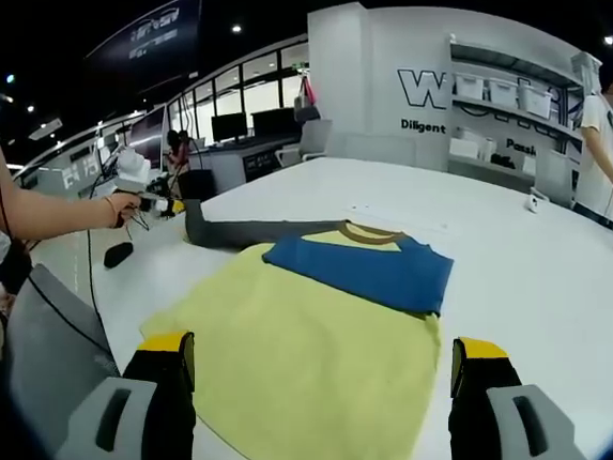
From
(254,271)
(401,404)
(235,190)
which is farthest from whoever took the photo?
(235,190)

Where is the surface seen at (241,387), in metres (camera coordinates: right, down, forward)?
(-0.070, 0.163, 0.185)

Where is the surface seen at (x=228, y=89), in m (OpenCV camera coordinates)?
(-1.677, -2.960, 3.874)

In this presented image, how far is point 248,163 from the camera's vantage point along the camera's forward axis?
222.2cm

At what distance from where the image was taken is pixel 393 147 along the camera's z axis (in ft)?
3.530

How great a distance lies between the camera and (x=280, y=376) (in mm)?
198

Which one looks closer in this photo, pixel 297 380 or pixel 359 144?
pixel 297 380

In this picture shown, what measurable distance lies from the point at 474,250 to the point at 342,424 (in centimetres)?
38.9

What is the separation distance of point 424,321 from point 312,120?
2585 millimetres

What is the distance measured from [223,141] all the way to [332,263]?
117.55 inches

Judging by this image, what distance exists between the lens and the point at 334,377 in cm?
19.2

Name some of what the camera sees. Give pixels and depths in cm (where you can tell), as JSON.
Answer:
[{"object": "blue panel", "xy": [365, 270], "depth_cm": 34.0}, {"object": "person", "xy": [606, 144]}, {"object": "white table", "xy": [520, 278]}]

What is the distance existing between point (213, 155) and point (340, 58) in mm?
1863

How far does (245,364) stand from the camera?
0.694 feet

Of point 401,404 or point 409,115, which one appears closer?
point 401,404

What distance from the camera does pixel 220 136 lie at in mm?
2615

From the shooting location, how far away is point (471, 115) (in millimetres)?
1725

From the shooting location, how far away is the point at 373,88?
7.220 feet
